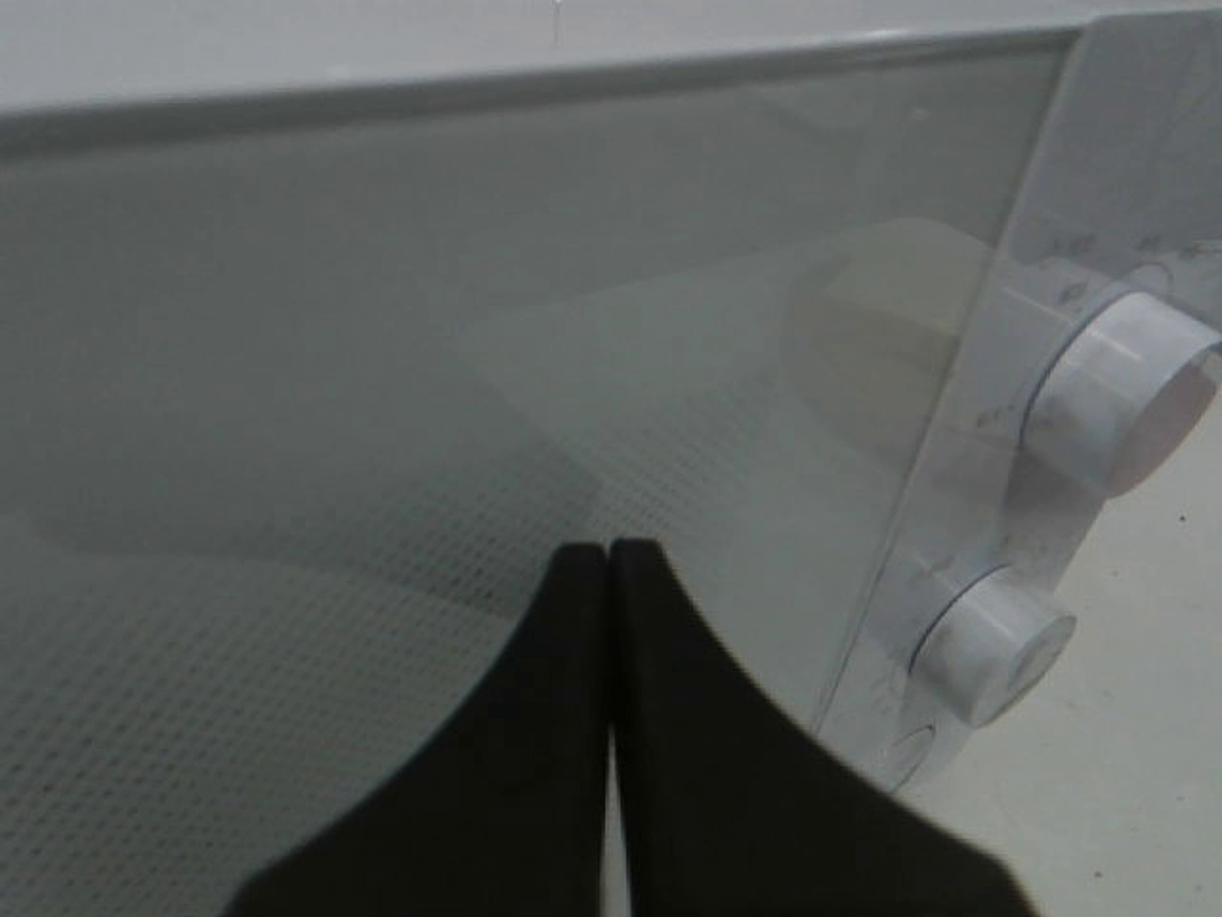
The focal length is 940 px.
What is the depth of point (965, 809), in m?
0.309
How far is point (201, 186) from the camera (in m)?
0.075
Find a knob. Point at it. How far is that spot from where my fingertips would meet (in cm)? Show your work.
Where the fingertips would meet: at (606, 664), depth ≈ 12.1 cm
Knob: at (999, 639), depth ≈ 20.2 cm
Ahead = object depth − fingertip depth = 20.2 − 12.1 = 8.1 cm
Right of the fingertips ≈ 8.3 cm
Down from the fingertips ≈ 1.5 cm
Straight-line distance = √(ahead² + right² + down²) = √(8.1² + 8.3² + 1.5²) = 11.7 cm
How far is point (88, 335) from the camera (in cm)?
7.6
